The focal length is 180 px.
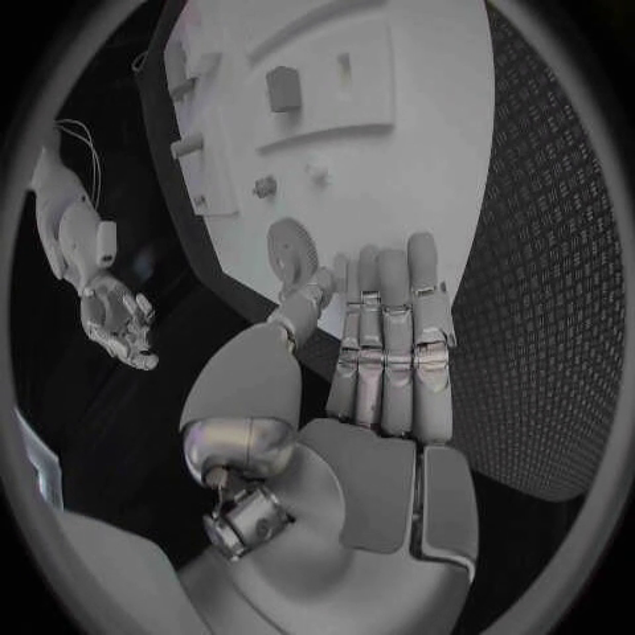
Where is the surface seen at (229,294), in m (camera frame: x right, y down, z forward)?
(-0.224, -0.043, 0.406)

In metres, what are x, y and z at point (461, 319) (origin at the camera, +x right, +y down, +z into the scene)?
(0.103, 0.002, 0.107)

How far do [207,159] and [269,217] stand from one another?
0.107m

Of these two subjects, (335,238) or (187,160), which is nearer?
(335,238)

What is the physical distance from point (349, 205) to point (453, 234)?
0.224 feet

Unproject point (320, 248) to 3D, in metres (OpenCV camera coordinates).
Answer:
(0.001, -0.047, 0.148)

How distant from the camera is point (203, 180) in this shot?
0.594ft

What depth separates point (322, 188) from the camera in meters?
0.118

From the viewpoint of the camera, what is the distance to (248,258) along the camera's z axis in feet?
0.791

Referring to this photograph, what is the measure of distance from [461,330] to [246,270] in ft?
0.918

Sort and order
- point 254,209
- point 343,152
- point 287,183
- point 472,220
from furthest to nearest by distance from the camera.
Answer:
point 254,209
point 287,183
point 343,152
point 472,220

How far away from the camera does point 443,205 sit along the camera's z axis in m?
0.077

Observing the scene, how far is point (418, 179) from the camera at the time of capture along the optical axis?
0.258ft

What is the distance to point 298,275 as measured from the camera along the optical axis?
0.544 ft

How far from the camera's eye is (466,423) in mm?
142

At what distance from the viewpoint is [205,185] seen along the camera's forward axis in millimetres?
184

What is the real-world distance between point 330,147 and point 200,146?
0.527ft

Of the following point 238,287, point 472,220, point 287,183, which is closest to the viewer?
point 472,220

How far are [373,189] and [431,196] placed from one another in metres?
0.036

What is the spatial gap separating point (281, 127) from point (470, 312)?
170mm

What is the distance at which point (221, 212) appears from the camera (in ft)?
0.645

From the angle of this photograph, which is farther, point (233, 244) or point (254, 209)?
point (233, 244)

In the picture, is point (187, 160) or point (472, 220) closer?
point (472, 220)
